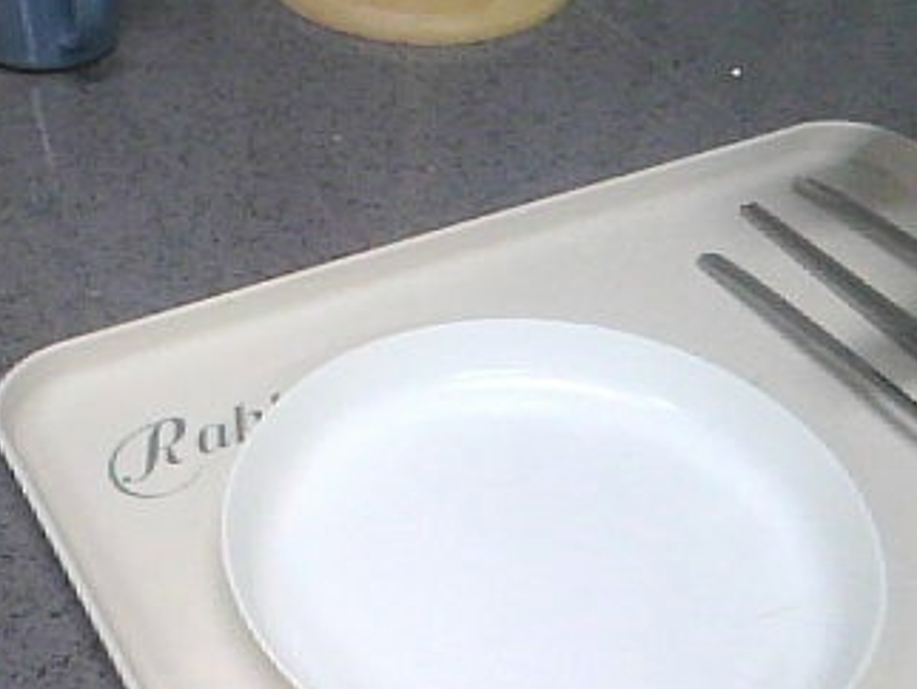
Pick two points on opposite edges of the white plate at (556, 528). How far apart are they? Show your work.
Actual size ~ 18.3 cm
Edge pixels: (225, 552), (880, 565)
Apparent size = sqrt((880 - 225)**2 + (565 - 552)**2) = 655 px
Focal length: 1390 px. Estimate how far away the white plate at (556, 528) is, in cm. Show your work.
Distance from the camera = focal length * actual size / apparent size = 1390 * 18.3 / 655 = 38.8 cm
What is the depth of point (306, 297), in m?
0.487
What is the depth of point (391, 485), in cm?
42.6
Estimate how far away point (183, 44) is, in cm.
62.1
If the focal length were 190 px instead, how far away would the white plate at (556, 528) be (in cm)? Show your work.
Distance from the camera = focal length * actual size / apparent size = 190 * 18.3 / 655 = 5.3 cm
